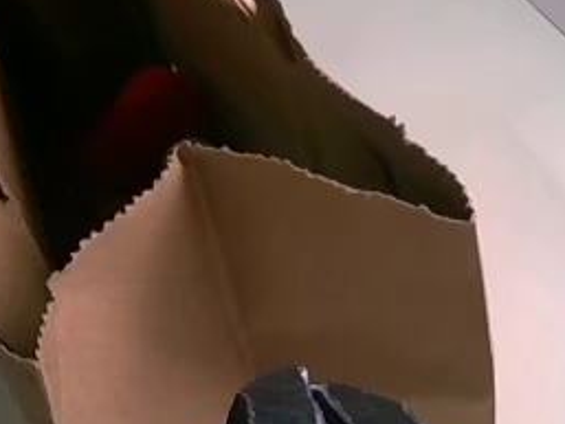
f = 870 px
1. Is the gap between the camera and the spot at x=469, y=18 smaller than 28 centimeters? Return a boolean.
False
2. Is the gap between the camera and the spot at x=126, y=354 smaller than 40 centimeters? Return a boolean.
True
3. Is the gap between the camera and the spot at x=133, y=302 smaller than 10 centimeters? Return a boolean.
False
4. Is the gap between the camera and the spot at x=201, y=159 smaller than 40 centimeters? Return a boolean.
True
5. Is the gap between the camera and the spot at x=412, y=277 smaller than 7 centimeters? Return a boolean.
False
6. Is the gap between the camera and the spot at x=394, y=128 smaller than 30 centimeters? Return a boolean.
True
